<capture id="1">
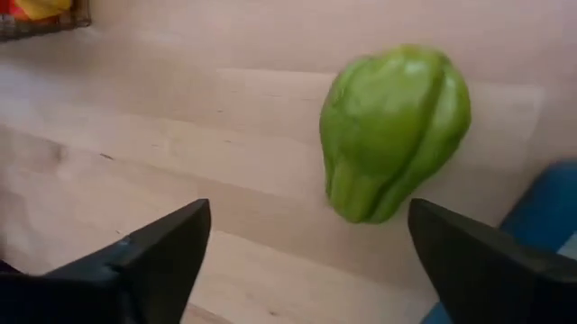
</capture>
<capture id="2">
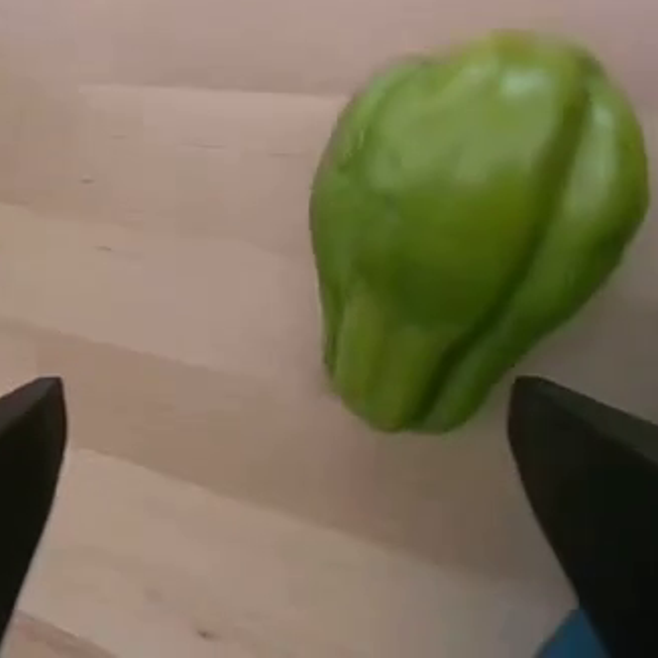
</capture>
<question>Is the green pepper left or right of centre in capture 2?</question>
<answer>right</answer>
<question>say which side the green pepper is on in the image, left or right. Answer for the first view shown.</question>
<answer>right</answer>
